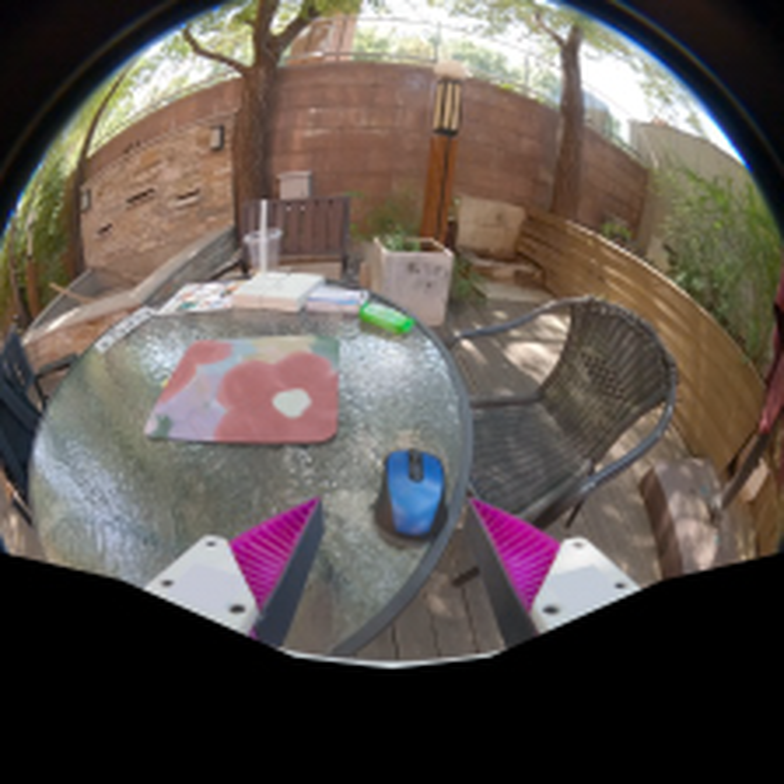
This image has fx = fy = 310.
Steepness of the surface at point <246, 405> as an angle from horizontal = 1 deg
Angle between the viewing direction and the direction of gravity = 49 deg
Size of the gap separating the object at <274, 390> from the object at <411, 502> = 7.6 cm
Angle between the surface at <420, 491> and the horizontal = 7 deg
